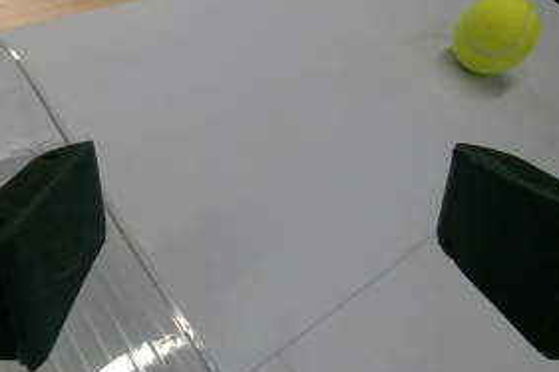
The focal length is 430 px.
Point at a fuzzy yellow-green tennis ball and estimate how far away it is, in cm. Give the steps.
Pixel: (498, 26)
Opposite edges: (474, 2), (514, 62)
Size in pixels = √((514 - 474)² + (62 - 2)²) = 72 px
True size ≈ 6.1 cm
Depth = focal length × true size / size in pixels = 430 × 6.1 / 72 = 36.4 cm
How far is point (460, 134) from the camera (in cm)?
34.3
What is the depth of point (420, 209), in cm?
28.8
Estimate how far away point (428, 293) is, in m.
0.25
